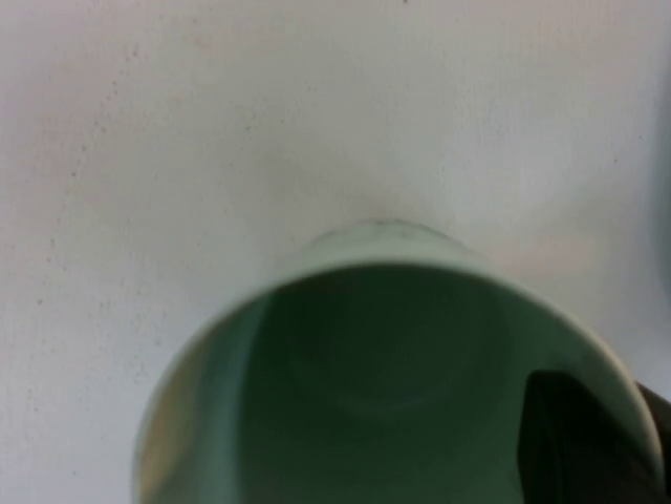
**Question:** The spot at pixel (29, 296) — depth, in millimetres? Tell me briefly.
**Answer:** Depth: 189 mm.

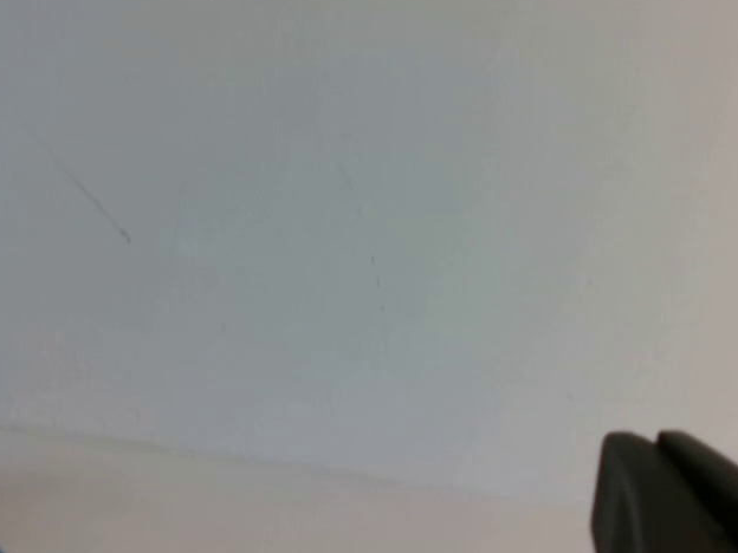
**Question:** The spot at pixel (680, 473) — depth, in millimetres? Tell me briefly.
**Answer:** Depth: 98 mm.

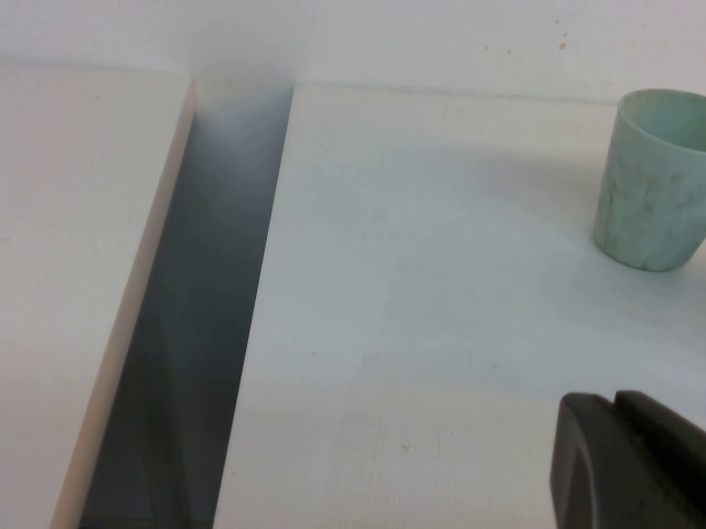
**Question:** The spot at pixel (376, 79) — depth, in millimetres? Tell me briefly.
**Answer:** Depth: 586 mm.

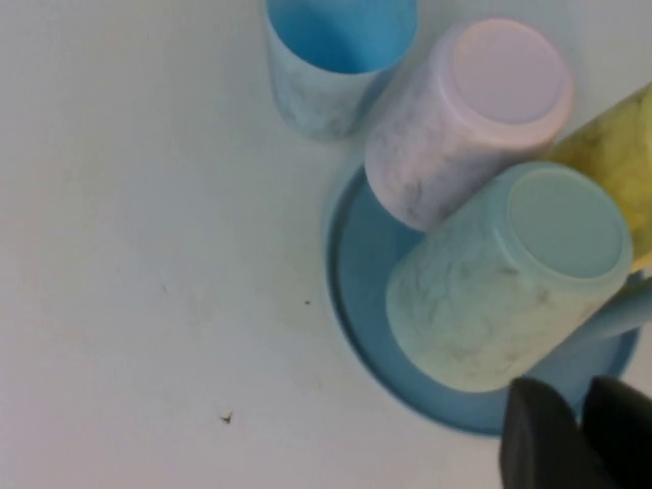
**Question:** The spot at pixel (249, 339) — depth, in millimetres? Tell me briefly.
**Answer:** Depth: 339 mm.

